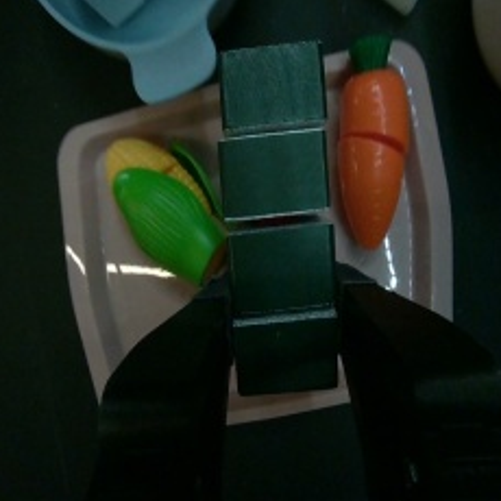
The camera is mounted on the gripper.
### If this photo were flipped left-to-right, on which side would the carrot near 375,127 appear, right or left? Format: JSON
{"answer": "left"}

### Hit the tray near 118,297 sideways toward the farthest side edge of the frame. Which way is that, right or left? Format: JSON
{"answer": "right"}

### Would a gripper nudging the carrot straight to the image's vertical midline push it left or right? Format: JSON
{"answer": "left"}

### Which side of the frame should the arm head for if it wants to avoid the tray near 118,297: right or left? Format: JSON
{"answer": "right"}

